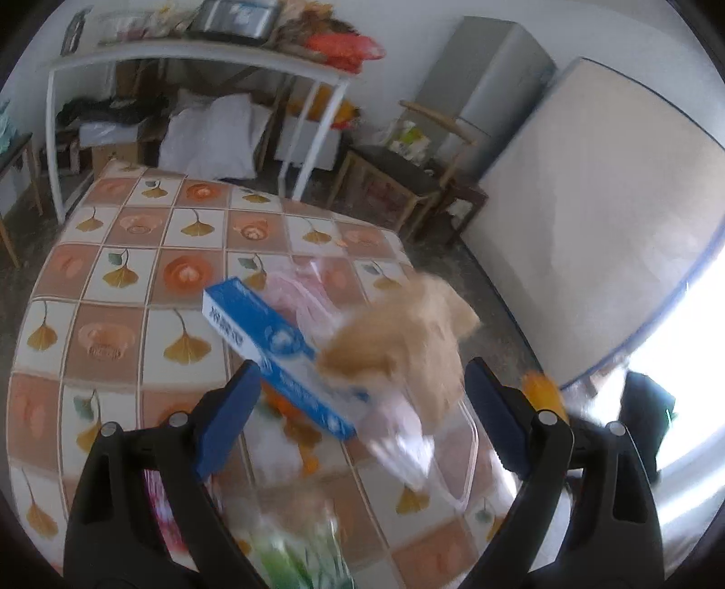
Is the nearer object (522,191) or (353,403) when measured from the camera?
(353,403)

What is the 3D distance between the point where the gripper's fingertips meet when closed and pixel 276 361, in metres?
0.126

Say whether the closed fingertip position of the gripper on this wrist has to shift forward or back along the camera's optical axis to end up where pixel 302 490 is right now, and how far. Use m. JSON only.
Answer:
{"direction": "forward", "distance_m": 0.067}

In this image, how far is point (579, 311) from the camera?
1.162 m

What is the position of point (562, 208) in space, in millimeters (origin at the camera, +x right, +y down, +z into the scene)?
(1157, -468, 1277)

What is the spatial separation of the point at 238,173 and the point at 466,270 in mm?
1468

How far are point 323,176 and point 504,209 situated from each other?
3.991 ft

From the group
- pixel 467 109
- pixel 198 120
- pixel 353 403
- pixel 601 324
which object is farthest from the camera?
pixel 467 109

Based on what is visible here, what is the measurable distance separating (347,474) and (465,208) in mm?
1555

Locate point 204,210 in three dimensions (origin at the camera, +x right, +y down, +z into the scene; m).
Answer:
(-0.260, -0.128, 0.387)

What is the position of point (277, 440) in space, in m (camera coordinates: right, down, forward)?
(-0.082, 0.142, 0.223)

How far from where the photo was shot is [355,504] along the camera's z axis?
205mm

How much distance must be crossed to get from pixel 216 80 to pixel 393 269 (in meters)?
1.916

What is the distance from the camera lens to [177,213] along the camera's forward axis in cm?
35.6

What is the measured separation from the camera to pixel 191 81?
3.517 ft

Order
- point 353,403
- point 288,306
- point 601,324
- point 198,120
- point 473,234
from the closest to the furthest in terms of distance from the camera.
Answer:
point 353,403 < point 288,306 < point 198,120 < point 601,324 < point 473,234

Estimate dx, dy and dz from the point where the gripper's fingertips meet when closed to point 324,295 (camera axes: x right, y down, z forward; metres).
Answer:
(-0.054, -0.025, 0.245)

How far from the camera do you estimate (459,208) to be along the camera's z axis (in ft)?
4.887

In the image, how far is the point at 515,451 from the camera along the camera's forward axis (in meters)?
0.066

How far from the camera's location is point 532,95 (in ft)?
4.630

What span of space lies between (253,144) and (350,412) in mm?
1442

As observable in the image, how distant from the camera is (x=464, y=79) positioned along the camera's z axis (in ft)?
4.709

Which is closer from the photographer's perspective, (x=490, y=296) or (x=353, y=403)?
(x=353, y=403)

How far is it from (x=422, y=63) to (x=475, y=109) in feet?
2.306

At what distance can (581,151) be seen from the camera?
113.8 centimetres

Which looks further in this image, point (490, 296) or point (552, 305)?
point (490, 296)

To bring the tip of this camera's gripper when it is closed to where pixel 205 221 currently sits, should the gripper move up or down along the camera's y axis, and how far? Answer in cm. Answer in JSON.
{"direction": "up", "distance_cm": 13.8}
